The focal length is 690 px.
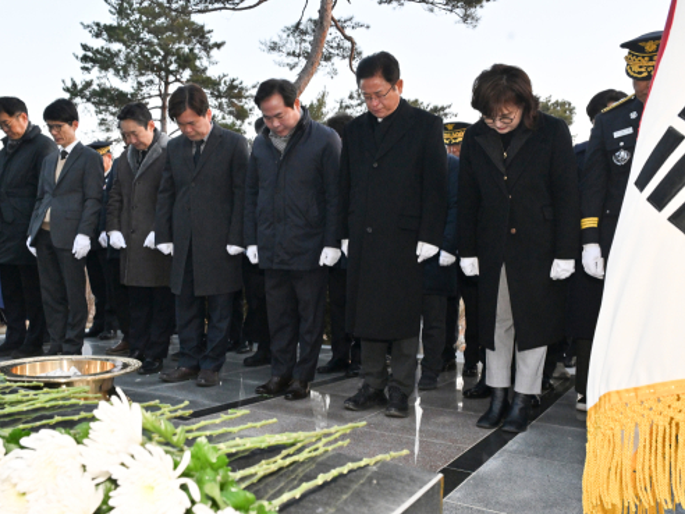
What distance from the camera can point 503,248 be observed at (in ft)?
11.6

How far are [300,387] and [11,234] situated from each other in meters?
3.09

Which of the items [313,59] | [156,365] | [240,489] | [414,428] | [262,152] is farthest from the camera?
[313,59]

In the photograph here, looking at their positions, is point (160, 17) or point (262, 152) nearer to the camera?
point (262, 152)

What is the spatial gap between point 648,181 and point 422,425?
99.0 inches

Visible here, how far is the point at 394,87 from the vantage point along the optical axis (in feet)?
12.8

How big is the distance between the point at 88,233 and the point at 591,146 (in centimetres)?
376

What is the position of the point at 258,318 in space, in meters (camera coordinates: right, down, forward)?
(-0.72, 0.53, 5.86)

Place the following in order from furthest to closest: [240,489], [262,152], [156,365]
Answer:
[156,365], [262,152], [240,489]

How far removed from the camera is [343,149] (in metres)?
4.13

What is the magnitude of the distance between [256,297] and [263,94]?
2154 mm

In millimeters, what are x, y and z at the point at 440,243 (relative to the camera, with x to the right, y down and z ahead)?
(554, -78, 3889)

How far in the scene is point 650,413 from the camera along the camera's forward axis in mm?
1376

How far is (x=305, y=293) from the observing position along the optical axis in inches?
171

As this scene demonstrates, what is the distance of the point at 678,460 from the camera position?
134 centimetres

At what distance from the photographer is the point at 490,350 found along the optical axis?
3.68m

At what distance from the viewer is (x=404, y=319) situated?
3.86m

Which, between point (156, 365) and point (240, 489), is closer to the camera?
point (240, 489)

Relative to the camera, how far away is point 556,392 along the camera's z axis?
467cm

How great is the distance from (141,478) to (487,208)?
298cm

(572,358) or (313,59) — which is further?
(313,59)

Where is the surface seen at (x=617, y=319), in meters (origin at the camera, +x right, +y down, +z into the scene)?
(0.58, 0.13, 1.46)

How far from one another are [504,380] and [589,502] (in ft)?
7.37
